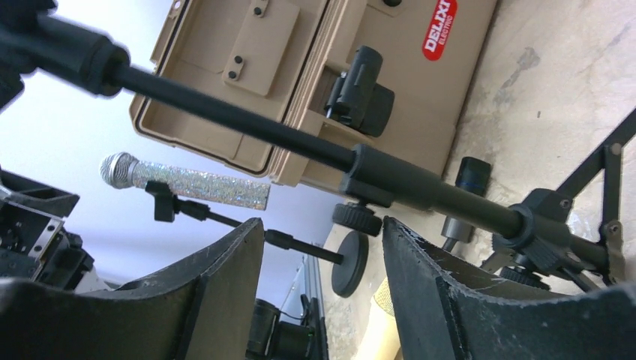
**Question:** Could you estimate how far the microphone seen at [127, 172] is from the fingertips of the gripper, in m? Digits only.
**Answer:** 0.391

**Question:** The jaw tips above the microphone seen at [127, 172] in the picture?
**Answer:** no

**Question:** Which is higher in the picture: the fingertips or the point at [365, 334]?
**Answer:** the fingertips

